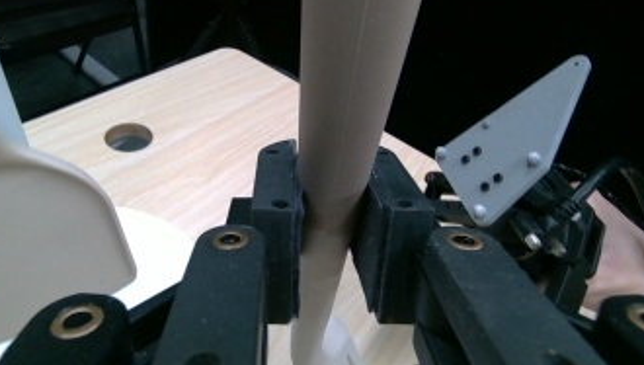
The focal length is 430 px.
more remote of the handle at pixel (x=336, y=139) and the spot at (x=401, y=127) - the spot at (x=401, y=127)
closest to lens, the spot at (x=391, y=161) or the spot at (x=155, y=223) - the spot at (x=391, y=161)
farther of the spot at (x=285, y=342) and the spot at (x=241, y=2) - the spot at (x=241, y=2)
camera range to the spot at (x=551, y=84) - 21.3 centimeters
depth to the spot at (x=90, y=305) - 6.0 centimeters
